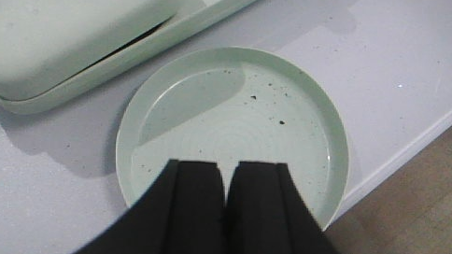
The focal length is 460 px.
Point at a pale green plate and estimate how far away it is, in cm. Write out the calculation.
Position in the image: (229, 105)
Opposite edges: (122, 119), (346, 145)
Apparent size = √((346 − 122)² + (145 − 119)²) = 226 px
Real size ≈ 18.3 cm
Distance from the camera = focal length × real size ÷ apparent size = 460 × 18.3 ÷ 226 = 37.2 cm
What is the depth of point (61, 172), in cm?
36.8
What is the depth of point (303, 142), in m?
0.385
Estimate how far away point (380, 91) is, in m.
0.415
